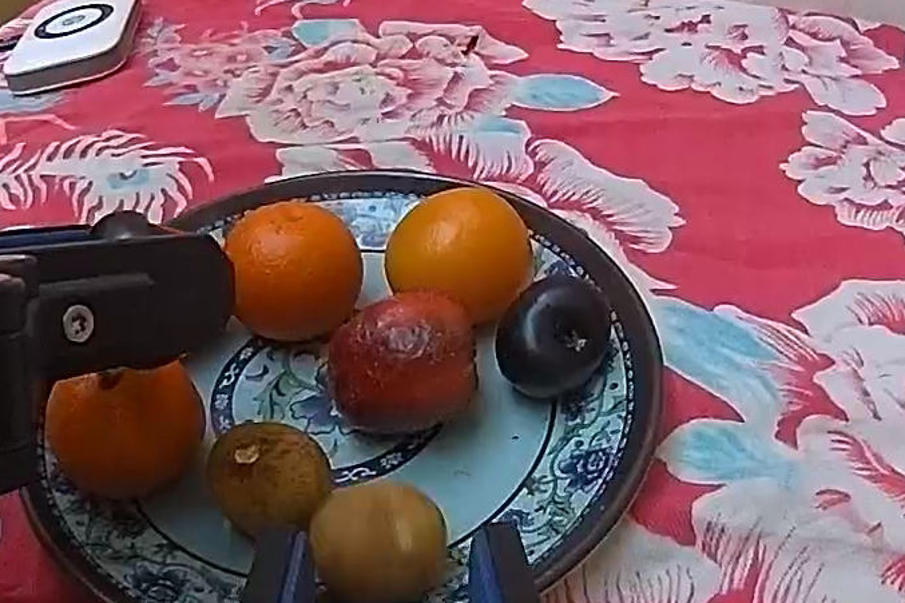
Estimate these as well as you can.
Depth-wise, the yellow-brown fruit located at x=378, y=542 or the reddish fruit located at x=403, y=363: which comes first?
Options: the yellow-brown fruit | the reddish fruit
the yellow-brown fruit
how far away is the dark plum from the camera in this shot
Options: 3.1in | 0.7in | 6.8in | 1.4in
6.8in
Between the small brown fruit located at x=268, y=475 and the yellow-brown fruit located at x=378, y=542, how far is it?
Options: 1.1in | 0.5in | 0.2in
1.1in
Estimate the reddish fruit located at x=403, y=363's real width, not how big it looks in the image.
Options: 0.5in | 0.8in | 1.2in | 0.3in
1.2in
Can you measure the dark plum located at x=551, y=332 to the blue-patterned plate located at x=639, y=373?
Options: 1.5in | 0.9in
0.9in
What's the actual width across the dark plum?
0.9in.
